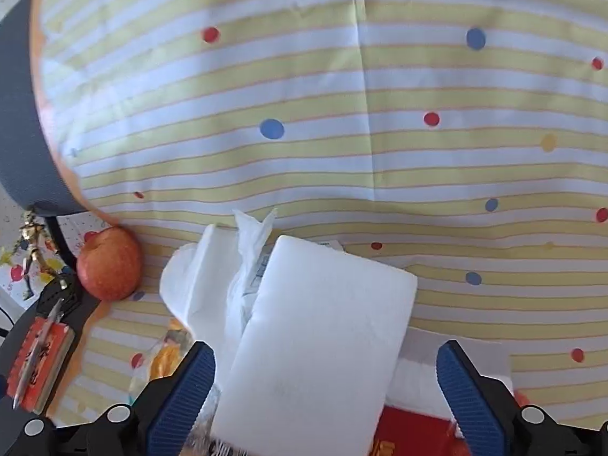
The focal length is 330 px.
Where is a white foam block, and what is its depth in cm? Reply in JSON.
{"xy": [304, 394], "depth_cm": 13.2}
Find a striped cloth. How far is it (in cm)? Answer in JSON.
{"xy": [455, 86], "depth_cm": 16.7}
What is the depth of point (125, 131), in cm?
20.0
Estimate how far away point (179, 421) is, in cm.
8.0
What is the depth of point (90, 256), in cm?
26.9
